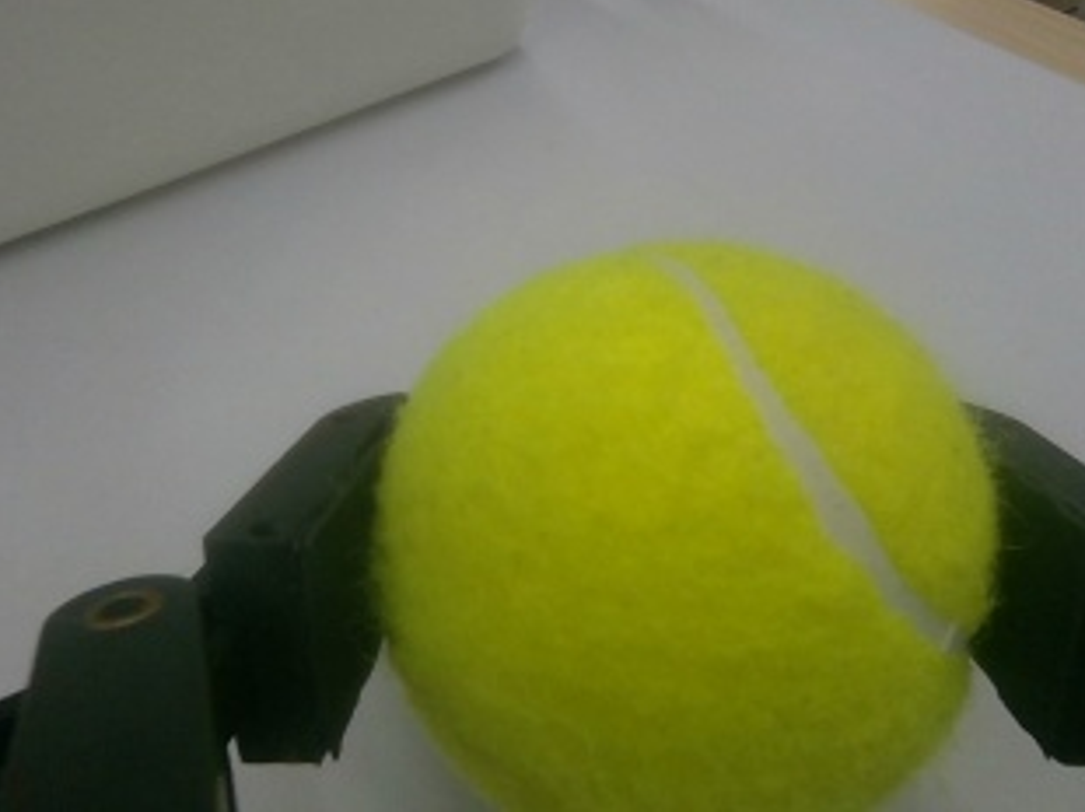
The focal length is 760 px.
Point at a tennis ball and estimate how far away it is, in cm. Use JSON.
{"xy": [684, 530], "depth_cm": 6.2}
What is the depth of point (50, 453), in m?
0.150
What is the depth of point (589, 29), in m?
0.263
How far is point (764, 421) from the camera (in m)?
0.062
